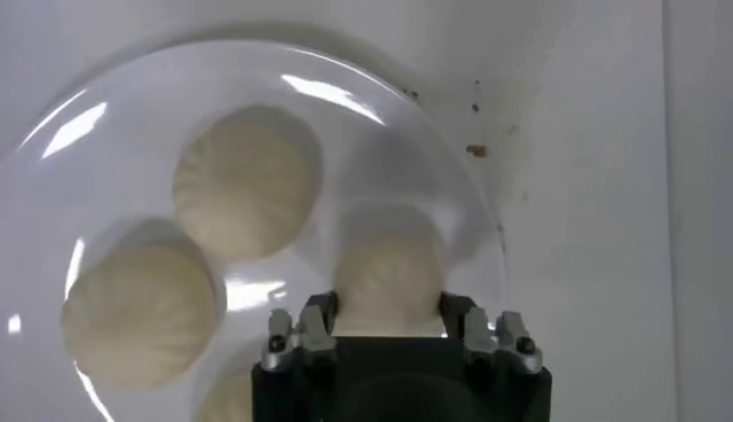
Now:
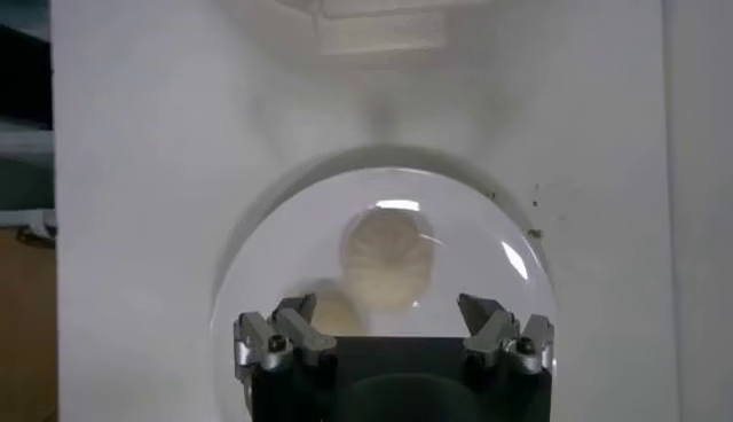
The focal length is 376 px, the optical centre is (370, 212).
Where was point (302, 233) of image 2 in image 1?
[120, 142]
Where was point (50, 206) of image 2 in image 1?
out of view
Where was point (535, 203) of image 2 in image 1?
[475, 107]
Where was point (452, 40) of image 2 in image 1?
out of view
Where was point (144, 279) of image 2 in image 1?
out of view
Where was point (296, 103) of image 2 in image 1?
out of view
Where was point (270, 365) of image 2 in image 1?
on the gripper
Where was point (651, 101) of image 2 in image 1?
out of view
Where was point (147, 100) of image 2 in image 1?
out of view
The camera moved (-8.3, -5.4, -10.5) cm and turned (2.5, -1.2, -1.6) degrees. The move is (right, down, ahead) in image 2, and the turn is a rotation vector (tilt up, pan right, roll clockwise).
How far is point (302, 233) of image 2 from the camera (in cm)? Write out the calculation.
In image 1: (120, 142)
Lens distortion: small
With the camera's turn undone = (120, 142) rotated by (-2.5, 1.2, 1.6) degrees = (135, 153)
Parallax in x = 135 - 302 = -167 px
Pixels from centre = 135 - 370 = -235 px
Depth = (focal length * move right - pixels from centre * move ahead) / parallax = (376 * (-8.3) - (-235) * (-10.5)) / (-167) = (-3120.8 - 2467.5) / (-167) = -5588.3 / (-167) = 33.5 cm
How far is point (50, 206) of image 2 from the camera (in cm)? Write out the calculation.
In image 1: out of view, so can't triangulate
Depth by eye ≈ 78.5 cm
